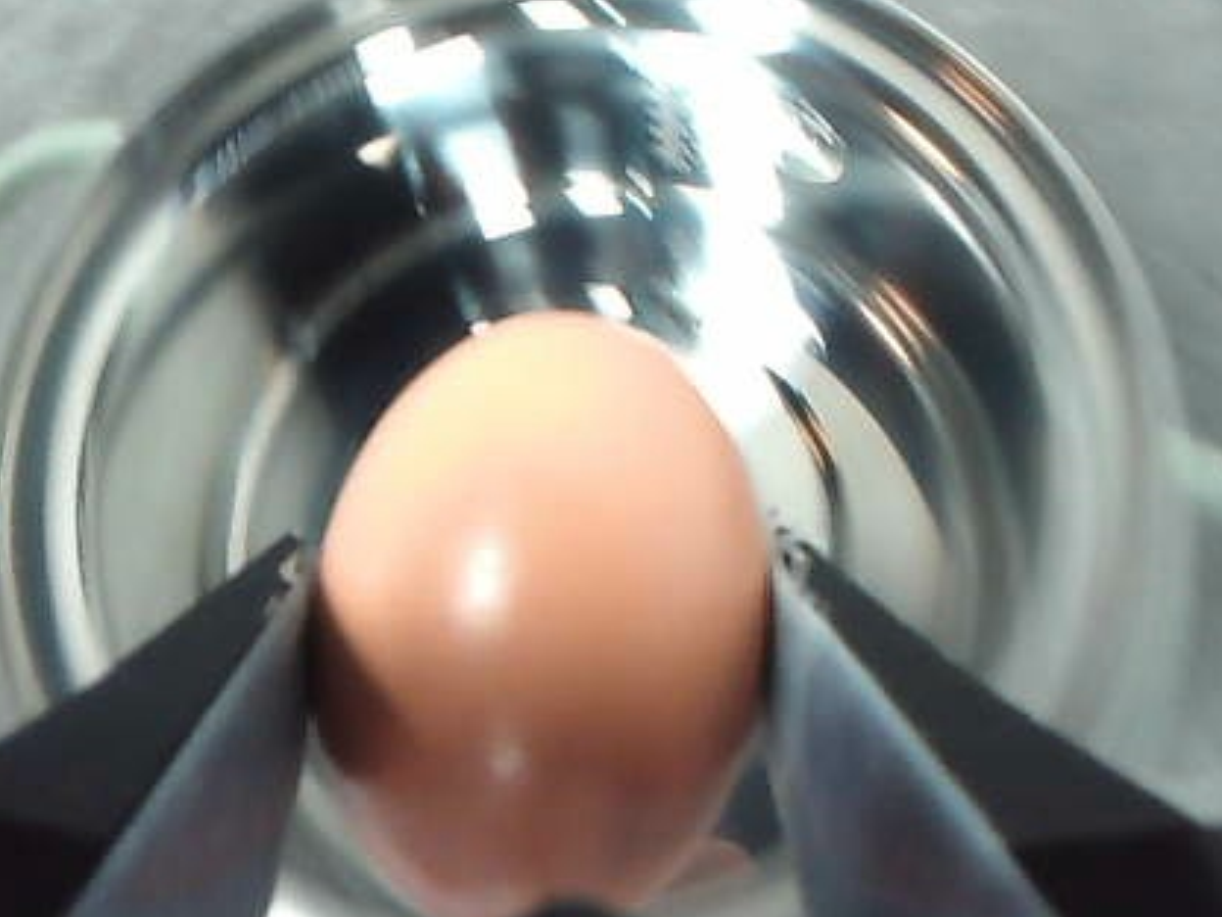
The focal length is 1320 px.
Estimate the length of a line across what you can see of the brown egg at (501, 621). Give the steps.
Physical size ~ 4.0 cm
Edges: (315, 621), (768, 621)
Apparent size = 768 - 315 = 453 px
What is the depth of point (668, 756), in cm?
10.7
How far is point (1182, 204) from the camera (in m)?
0.41
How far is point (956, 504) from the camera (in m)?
0.30
